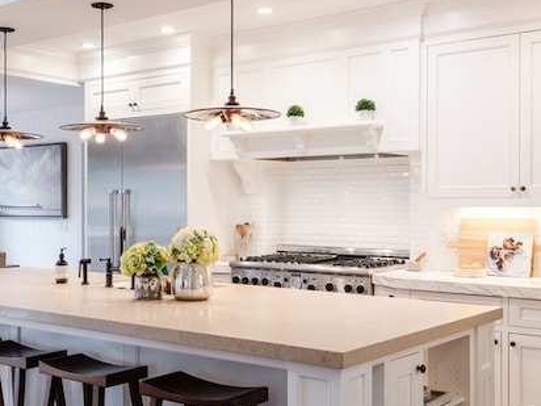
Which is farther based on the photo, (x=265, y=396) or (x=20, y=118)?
(x=20, y=118)

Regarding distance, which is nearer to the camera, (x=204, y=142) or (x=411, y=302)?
(x=411, y=302)

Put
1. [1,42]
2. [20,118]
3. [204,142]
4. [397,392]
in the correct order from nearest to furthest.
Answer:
[397,392] → [1,42] → [204,142] → [20,118]

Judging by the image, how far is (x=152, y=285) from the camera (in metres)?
3.44

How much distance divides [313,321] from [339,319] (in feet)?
0.35

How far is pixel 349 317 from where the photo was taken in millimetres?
2945

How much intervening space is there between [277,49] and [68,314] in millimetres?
3078

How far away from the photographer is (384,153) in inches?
202

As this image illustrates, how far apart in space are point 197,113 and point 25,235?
6.00 metres

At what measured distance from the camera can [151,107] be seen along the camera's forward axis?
5938 mm

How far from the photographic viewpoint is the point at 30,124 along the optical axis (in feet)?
29.1

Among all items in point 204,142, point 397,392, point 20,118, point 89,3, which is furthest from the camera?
point 20,118

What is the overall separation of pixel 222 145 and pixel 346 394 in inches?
144

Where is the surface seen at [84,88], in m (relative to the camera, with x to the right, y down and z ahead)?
(-1.62, -1.00, 6.52)

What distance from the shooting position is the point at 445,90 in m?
4.83

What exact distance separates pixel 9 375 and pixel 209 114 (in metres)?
1.73

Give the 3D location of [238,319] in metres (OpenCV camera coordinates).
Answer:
(-0.12, 0.45, 2.87)

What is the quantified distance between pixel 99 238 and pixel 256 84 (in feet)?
6.04

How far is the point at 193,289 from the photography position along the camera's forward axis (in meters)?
3.38

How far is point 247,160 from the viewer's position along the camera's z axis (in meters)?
5.83

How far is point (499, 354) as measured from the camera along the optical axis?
4.33 meters

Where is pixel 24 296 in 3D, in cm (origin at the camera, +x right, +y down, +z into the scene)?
(-118, 45, 355)

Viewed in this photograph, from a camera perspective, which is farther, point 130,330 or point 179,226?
point 179,226
